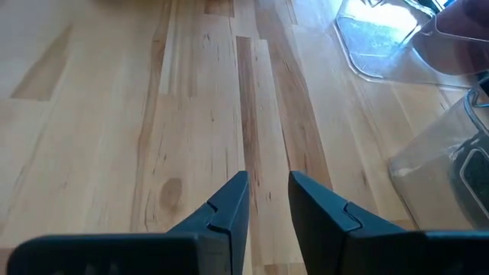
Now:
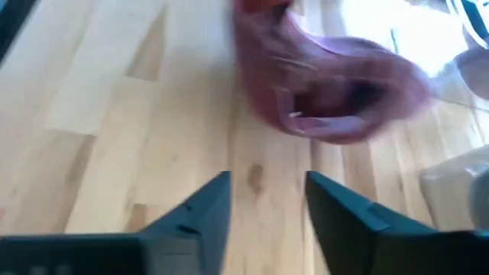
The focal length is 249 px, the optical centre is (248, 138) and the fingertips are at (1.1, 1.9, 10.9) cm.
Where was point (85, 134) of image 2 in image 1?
out of view
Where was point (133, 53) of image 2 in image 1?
[23, 76]
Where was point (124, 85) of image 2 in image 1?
[9, 107]
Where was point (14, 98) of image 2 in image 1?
out of view
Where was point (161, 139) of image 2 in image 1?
[49, 160]
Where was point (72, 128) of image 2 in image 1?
out of view
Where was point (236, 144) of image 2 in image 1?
[148, 158]
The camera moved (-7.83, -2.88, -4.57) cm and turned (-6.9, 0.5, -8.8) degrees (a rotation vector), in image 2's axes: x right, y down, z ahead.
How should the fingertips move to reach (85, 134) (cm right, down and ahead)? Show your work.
Same point in image 1: out of view, so can't triangulate
Depth by eye: about 22.3 cm
Right of the camera: about -14.8 cm
Down from the camera: about -0.4 cm
From the fingertips = (right, down, depth) - fingertips = (-14.8, -0.4, 22.3) - (1.1, 1.9, 10.9) = (-15.9, -2.3, 11.4) cm
Would the fingertips close on that exact spot? no
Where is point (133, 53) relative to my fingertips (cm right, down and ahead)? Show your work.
Same point in image 1: (23, 76)
Lens distortion: small
Corrected for the turn = (23, 76) rotated by (6.9, -0.5, 8.8) degrees = (23, 6)
Parallax in x = 23 - 133 = -110 px
Pixels from centre = 23 - 248 = -225 px
Depth = (focal length * move right - pixels from centre * move ahead) / parallax = (249 * (-7.83) - (-225) * (-4.57)) / (-110) = (-1949.67 - 1028.25) / (-110) = -2977.92 / (-110) = 27.1 cm
Right of the camera: about -12.6 cm
Down from the camera: about -9.4 cm
From the fingertips = (right, down, depth) - fingertips = (-12.6, -9.4, 27.1) - (1.1, 1.9, 10.9) = (-13.7, -11.3, 16.2) cm
Would the fingertips close on that exact spot? no
